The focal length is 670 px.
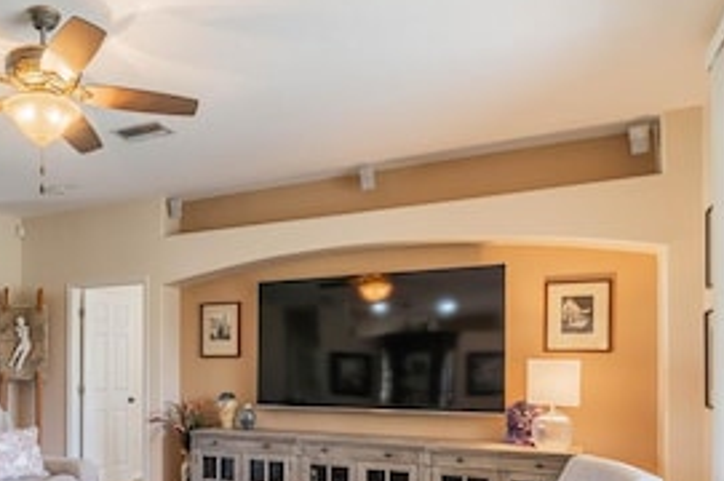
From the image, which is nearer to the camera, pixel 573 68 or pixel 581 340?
pixel 573 68

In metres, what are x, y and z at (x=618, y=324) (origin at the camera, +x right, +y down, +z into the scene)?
(1.50, 0.59, 4.78)

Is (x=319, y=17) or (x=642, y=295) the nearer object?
(x=319, y=17)

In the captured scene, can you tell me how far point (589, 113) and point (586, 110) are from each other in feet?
0.18

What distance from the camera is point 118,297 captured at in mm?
6439

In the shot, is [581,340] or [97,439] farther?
[97,439]

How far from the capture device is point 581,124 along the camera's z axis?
15.0 feet

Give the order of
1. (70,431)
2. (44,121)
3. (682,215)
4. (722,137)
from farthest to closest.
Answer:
(70,431) > (682,215) > (722,137) > (44,121)

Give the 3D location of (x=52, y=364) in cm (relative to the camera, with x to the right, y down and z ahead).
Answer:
(-282, 111, 558)

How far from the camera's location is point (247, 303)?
552cm

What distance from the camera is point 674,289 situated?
4331 millimetres

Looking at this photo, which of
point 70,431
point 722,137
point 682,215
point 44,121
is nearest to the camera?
point 44,121

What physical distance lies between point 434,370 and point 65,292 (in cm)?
324

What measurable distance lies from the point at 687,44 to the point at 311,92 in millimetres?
1622

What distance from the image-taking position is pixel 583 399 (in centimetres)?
472

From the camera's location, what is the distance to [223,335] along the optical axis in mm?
5509

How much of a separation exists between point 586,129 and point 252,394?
9.43 feet

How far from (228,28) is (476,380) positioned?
9.58 ft

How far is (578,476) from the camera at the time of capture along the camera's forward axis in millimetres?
3291

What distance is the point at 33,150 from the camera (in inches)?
163

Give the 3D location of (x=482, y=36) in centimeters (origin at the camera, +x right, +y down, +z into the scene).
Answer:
(43, -82, 330)

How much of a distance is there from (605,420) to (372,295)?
5.46 feet

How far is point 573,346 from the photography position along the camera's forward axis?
4.79 m
